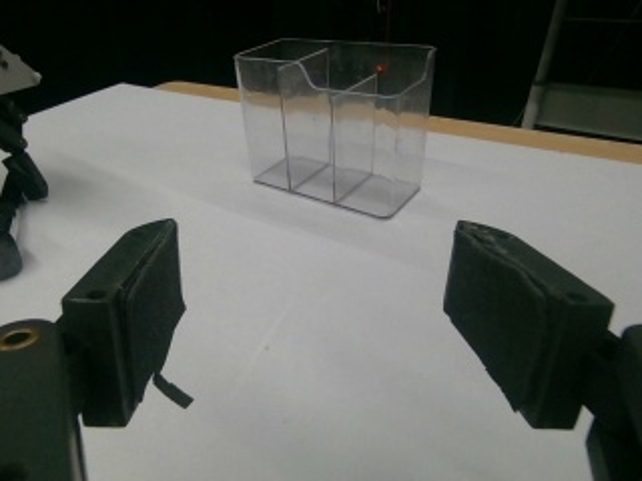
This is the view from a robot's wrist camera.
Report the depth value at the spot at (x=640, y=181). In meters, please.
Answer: The camera sees the spot at (x=640, y=181) at a depth of 0.340m.
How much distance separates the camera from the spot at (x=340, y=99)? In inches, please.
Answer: Measured from the camera, the spot at (x=340, y=99) is 10.8in away.
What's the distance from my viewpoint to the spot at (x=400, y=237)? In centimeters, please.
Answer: The depth of the spot at (x=400, y=237) is 29.1cm.
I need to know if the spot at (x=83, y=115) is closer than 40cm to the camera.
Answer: no
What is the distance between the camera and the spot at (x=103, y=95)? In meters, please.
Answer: The distance from the camera to the spot at (x=103, y=95) is 0.597m.
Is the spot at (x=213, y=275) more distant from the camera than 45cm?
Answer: no
